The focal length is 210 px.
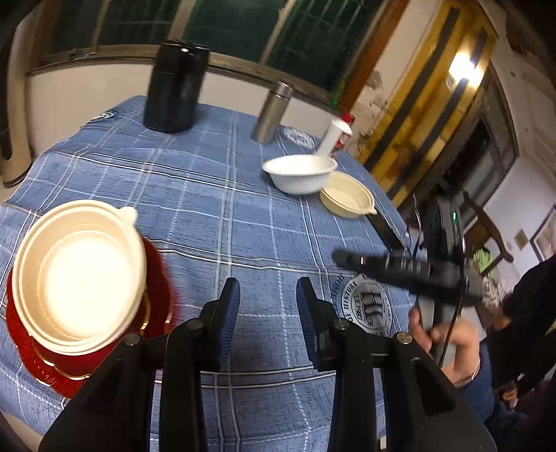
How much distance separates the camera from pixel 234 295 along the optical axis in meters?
0.104

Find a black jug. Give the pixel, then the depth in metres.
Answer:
(174, 87), 0.375 metres

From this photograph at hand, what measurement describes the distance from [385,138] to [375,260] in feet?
5.279

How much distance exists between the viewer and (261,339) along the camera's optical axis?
0.735ft

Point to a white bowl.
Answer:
[299,172]

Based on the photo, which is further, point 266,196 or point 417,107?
point 417,107

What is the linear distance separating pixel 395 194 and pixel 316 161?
4.685 ft

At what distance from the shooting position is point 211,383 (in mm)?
165

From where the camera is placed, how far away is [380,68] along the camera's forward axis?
107.3cm

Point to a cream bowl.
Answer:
(80, 275)

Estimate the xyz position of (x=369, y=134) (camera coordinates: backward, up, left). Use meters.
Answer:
(-1.481, 0.758, -0.825)

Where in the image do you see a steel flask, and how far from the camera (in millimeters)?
[273,111], 530 millimeters

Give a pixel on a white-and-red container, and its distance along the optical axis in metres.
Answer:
(335, 136), 0.571 metres

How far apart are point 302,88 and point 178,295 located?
60.25 inches

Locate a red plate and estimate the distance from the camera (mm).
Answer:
[158,296], 179 mm

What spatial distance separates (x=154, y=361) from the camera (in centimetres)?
6.2

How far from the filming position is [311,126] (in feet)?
4.678

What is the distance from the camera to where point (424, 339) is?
0.509 feet

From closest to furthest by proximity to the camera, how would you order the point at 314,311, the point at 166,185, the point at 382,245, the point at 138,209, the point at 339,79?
1. the point at 314,311
2. the point at 138,209
3. the point at 166,185
4. the point at 382,245
5. the point at 339,79

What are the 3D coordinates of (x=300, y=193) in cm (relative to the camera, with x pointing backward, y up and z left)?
(-40.3, 6.6, -6.3)

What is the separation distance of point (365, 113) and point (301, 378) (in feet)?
5.685

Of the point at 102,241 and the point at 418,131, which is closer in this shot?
the point at 102,241

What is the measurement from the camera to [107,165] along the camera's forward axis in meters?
0.291
